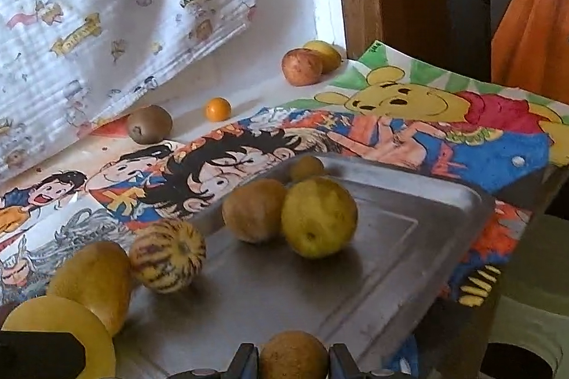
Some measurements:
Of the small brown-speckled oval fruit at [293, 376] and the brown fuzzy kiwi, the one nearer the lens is the small brown-speckled oval fruit.
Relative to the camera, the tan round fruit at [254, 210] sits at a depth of 298 mm.
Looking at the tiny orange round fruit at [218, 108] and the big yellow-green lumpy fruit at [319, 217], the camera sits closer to the big yellow-green lumpy fruit.
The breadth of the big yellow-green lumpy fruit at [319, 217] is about 48 mm.
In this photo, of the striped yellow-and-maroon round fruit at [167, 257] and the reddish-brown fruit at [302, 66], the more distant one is the reddish-brown fruit.
